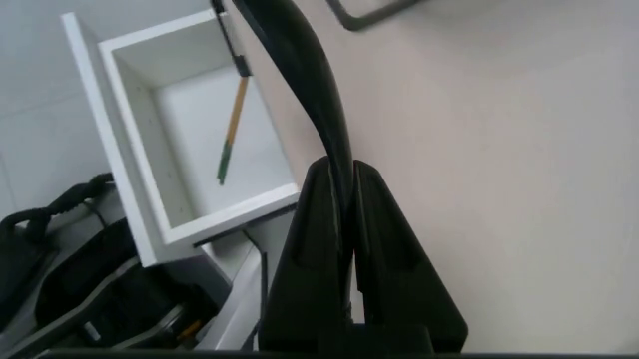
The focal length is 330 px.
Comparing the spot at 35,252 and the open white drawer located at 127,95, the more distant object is the spot at 35,252.
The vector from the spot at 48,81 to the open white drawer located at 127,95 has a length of 76.9 cm.
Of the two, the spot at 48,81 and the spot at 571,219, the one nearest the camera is the spot at 571,219.
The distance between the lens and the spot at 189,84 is 61.5 cm.
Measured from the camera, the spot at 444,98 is 22.7 cm away.
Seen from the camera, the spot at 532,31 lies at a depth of 24.6 cm.
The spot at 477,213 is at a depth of 21.6 cm.
